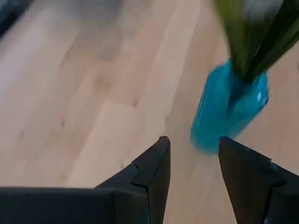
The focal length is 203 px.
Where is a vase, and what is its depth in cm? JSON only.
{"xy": [227, 108], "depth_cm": 17.1}
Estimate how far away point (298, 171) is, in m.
0.257
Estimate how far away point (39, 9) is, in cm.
36.4
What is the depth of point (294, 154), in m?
0.267
